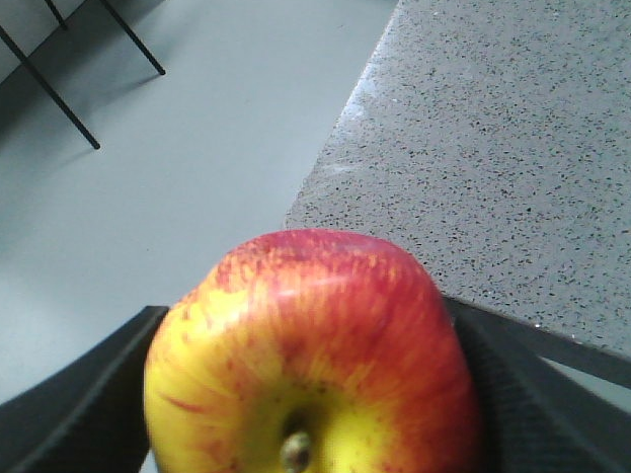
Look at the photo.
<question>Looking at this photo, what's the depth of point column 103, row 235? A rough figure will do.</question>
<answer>1380 mm</answer>
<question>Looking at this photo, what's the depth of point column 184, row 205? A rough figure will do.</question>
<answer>1413 mm</answer>
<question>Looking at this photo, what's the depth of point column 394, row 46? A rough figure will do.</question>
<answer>412 mm</answer>
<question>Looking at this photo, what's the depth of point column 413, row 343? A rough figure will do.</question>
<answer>90 mm</answer>
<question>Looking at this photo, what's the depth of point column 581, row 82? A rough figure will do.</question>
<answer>374 mm</answer>
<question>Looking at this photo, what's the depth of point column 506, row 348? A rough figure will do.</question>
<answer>96 mm</answer>
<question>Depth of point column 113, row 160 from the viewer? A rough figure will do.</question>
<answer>1514 mm</answer>
